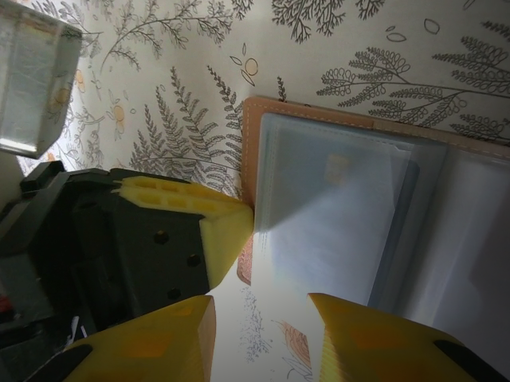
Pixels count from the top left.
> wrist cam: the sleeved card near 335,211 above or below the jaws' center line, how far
0.015 metres up
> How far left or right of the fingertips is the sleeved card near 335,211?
0.028 metres right
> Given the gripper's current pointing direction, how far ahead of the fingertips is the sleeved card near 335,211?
about 0.033 metres
